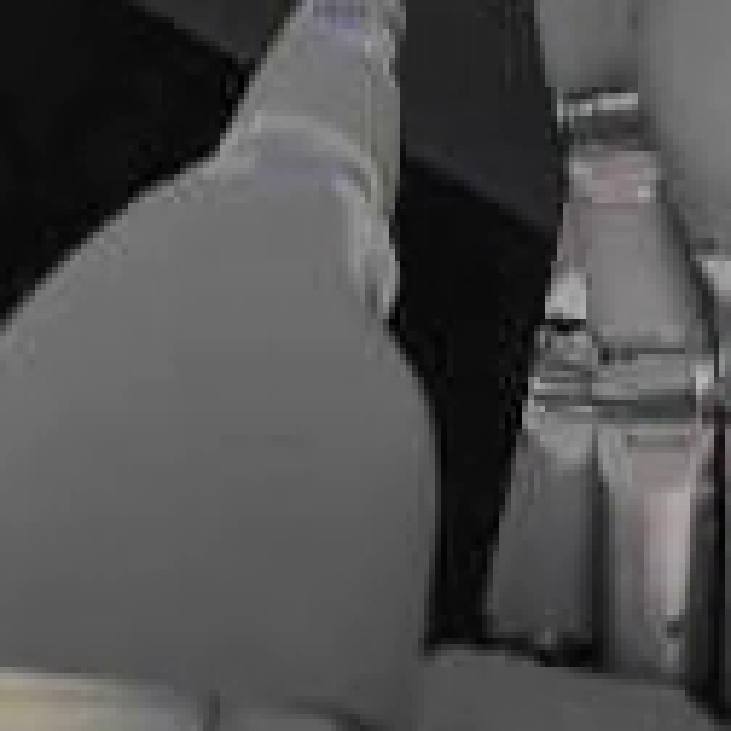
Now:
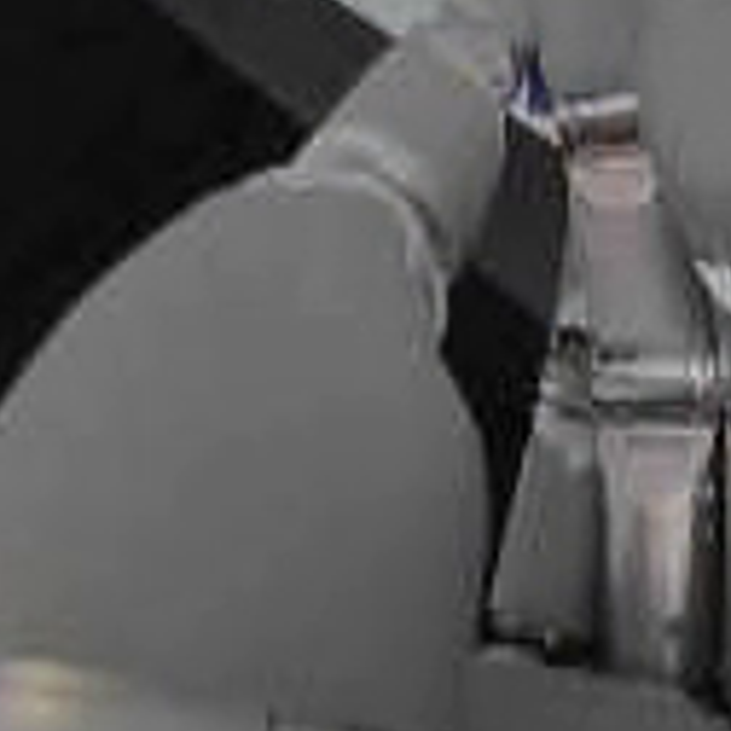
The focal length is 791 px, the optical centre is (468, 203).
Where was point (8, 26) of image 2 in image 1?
out of view
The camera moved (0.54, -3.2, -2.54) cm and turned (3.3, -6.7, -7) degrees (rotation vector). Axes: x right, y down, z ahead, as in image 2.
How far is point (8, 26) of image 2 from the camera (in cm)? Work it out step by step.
Match in image 1: out of view, so can't triangulate
Depth by eye ≈ 131.2 cm
